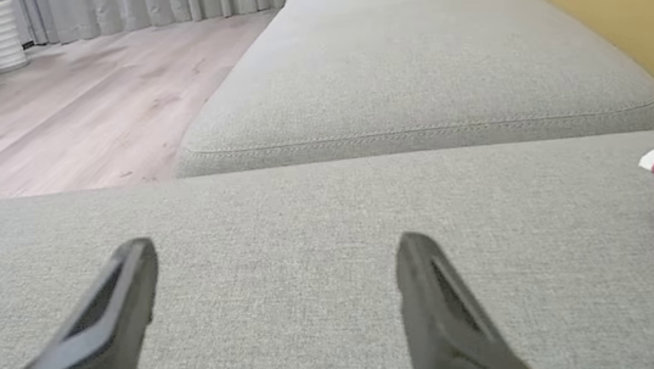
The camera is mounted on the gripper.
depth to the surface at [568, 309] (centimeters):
28
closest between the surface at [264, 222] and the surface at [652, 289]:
surface at [652, 289]
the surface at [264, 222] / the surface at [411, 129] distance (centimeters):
30
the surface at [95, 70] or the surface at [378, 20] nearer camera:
surface at [378, 20]
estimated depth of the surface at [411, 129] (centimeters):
65
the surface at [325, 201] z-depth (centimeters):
41
